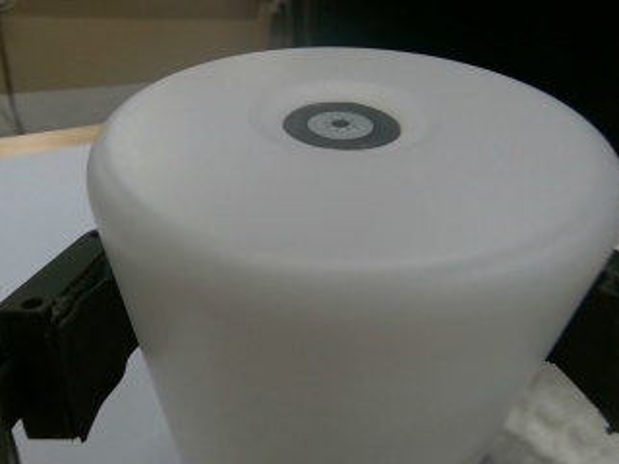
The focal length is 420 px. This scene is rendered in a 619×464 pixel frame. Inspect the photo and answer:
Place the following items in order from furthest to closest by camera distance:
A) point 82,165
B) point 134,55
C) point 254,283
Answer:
point 134,55, point 82,165, point 254,283

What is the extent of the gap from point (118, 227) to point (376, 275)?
0.034 meters

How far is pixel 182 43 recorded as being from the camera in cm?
160.6

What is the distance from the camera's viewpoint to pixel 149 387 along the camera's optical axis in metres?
0.184

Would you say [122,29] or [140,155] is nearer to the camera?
[140,155]

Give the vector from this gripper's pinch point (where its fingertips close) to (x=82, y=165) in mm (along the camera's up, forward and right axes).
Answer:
(63, 221, -190)

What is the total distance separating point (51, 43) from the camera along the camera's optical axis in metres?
1.306

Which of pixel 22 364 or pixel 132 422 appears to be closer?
pixel 22 364

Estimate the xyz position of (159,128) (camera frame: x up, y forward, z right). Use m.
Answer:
(0.016, 0.065, -0.024)

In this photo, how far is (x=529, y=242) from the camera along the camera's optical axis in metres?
0.051

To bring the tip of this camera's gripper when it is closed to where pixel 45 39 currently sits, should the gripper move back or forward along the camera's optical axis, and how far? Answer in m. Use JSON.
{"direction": "forward", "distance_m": 1.176}

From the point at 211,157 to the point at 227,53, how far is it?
1884 mm

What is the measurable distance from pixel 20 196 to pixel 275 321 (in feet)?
1.029

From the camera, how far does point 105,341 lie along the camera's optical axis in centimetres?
7.6

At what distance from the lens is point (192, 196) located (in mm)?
54

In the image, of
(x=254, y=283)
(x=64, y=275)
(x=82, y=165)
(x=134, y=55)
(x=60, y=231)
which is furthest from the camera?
(x=134, y=55)

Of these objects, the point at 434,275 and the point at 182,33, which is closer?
the point at 434,275

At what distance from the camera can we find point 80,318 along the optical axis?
0.224ft

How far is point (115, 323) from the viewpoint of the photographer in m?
0.078

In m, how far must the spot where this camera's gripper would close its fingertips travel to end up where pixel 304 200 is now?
0.061

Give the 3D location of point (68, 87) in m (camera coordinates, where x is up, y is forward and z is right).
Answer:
(0.503, 1.409, -0.840)

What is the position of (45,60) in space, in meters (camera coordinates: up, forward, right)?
(0.563, 1.318, -0.867)

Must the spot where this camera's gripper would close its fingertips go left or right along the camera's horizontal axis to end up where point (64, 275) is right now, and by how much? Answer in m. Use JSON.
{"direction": "left", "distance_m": 0.046}

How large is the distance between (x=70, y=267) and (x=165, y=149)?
3.1 cm

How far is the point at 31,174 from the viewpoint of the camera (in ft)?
1.022

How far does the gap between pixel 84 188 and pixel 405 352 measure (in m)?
0.317
